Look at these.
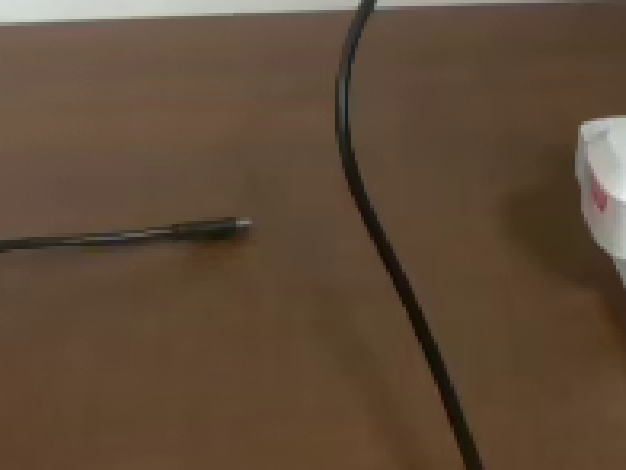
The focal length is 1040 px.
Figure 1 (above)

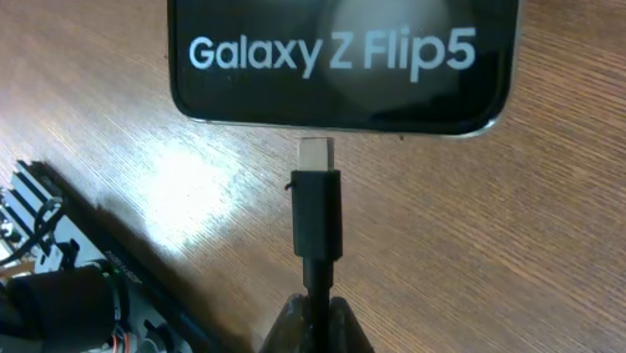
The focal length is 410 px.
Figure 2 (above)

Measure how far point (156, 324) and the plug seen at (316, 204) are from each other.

Straight-line distance, point (156, 324) to the plug seen at (316, 204): 10.1 inches.

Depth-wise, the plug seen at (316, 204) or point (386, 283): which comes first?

Depth-wise, of the plug seen at (316, 204) and point (386, 283), the nearer is the plug seen at (316, 204).

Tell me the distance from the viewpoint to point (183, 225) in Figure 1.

The camera sees point (183, 225) in Figure 1 at a depth of 17.1 inches.

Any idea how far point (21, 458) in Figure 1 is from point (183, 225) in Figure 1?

The real-world distance between point (21, 458) in Figure 1 and point (183, 225) in Figure 1 is approximately 5.1 inches.

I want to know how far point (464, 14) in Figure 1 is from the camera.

Point (464, 14) in Figure 1 appears at a camera distance of 24.1 inches.

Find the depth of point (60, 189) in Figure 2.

The depth at point (60, 189) in Figure 2 is 15.9 inches.

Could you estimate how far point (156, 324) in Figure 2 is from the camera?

Point (156, 324) in Figure 2 has a depth from the camera of 11.6 inches.

